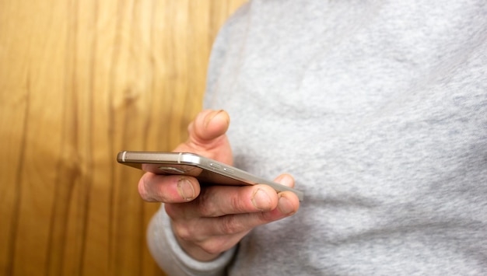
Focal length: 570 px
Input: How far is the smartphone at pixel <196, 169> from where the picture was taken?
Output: 0.422 m
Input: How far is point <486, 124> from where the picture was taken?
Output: 0.505 m
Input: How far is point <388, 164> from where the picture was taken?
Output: 0.541 m
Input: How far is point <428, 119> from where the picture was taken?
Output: 0.528 m
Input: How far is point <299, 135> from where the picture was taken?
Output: 0.599 m
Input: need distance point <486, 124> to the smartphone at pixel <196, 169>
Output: 0.265 m
